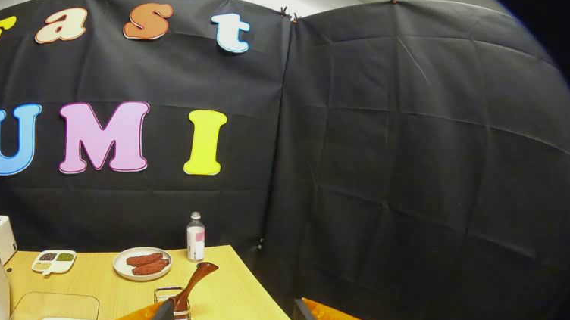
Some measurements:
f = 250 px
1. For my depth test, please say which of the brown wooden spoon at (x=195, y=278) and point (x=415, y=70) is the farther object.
point (x=415, y=70)
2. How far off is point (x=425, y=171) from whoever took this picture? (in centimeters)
70.8
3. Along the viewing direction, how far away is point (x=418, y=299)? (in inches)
24.5
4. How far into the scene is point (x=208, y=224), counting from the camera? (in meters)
1.019
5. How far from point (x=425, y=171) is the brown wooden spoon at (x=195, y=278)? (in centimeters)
75.2
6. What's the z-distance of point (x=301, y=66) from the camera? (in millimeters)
1126
